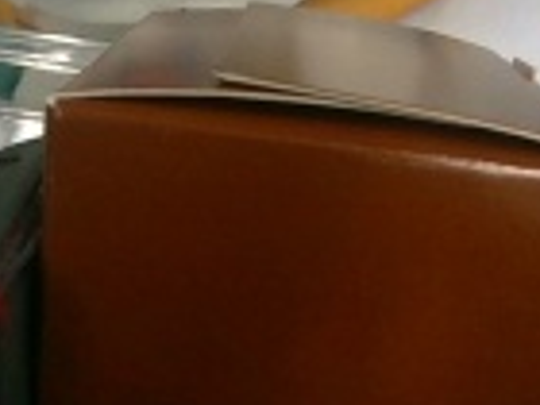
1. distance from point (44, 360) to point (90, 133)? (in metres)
Point (44, 360) and point (90, 133) sit about 0.023 m from each other.
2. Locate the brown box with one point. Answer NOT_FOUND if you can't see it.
(322, 368)
